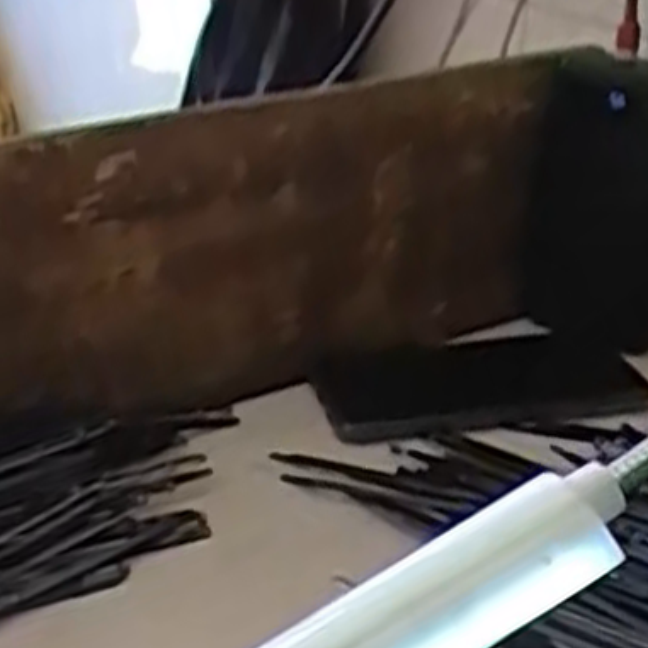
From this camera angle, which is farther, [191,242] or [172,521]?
[191,242]

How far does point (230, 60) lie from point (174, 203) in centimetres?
31.9

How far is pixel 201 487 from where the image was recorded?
57.7cm

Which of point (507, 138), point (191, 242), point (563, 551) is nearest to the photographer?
point (563, 551)

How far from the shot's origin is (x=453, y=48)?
2.771 feet

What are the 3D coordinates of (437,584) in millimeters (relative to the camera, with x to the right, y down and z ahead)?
(18, 40, 195)

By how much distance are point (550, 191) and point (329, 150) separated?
0.14 m

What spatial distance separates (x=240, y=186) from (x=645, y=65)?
0.708 ft

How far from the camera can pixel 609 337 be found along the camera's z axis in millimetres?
731

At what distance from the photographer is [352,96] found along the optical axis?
640mm

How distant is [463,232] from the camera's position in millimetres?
708

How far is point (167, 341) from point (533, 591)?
1.494 feet

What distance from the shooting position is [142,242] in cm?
59.9

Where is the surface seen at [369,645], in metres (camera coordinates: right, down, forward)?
(0.007, 0.049, 0.190)

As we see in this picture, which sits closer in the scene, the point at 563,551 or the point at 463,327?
the point at 563,551

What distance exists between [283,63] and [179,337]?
0.30 metres

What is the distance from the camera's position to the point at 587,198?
0.69 metres

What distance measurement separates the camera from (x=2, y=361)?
583 millimetres

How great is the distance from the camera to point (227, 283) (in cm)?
64.2

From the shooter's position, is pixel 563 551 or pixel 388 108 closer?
pixel 563 551

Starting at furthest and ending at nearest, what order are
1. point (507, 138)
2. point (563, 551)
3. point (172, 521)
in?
point (507, 138), point (172, 521), point (563, 551)

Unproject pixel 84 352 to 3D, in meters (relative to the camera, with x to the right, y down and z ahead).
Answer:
(-0.116, 0.014, 0.607)

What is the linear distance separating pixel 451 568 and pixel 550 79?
52.5cm
